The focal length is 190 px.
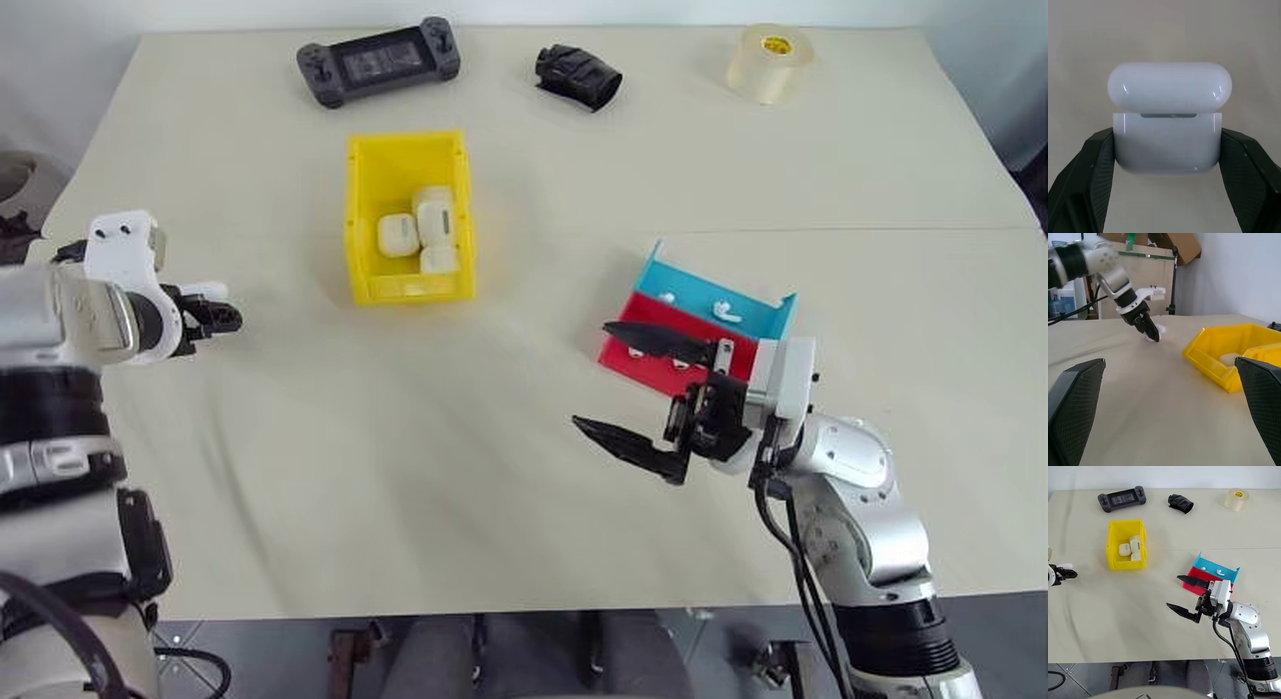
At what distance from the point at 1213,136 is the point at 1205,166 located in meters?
0.014

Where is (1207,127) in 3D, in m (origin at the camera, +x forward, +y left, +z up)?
(0.084, -0.018, -0.005)

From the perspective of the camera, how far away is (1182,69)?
0.077m

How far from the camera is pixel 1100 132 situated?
0.085 meters

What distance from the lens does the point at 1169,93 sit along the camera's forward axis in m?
0.075

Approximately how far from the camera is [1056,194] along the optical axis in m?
0.059

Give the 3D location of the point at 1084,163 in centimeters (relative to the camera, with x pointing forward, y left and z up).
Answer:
(6.4, 2.7, -1.6)

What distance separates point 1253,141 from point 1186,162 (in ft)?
0.093

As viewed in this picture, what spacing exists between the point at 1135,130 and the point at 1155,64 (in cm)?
2.9

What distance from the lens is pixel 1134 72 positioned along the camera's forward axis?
7.5 cm

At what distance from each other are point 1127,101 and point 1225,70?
43 millimetres

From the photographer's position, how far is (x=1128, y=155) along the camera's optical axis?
3.30 inches

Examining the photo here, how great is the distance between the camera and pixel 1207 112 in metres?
0.083

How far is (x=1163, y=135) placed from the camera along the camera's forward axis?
8.3 cm

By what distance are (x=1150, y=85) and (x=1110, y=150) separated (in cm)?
3.2

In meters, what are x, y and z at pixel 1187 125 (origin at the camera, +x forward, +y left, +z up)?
(0.083, -0.010, -0.004)

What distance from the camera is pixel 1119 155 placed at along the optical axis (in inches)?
3.36
